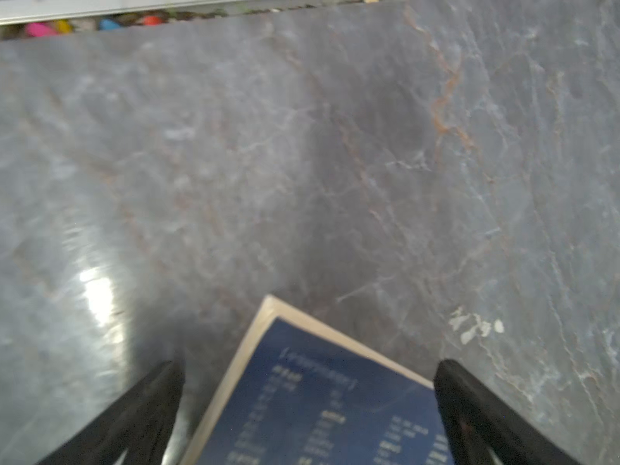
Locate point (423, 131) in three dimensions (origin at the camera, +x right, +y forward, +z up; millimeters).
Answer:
(54, 127, 45)

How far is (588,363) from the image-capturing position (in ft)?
0.551

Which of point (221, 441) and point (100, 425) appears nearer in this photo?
point (100, 425)

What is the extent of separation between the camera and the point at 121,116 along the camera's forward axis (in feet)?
0.293

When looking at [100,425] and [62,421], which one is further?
[62,421]

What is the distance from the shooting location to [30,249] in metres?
0.082

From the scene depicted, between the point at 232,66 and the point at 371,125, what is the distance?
6.2 centimetres

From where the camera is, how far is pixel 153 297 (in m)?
0.094

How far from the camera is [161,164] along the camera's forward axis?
0.306ft

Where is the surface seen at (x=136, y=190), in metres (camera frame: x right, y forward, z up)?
(-0.062, 0.091, 0.014)

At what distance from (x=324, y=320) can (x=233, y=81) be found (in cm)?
9.8

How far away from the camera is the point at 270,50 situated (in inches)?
4.11

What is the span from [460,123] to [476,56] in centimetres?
3.5

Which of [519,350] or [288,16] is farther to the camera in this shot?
[519,350]

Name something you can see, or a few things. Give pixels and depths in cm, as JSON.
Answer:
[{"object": "book", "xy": [320, 402], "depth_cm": 9.8}]

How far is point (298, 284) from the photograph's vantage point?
11.0cm

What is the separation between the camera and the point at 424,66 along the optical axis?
126 millimetres

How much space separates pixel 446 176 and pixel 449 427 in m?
0.099
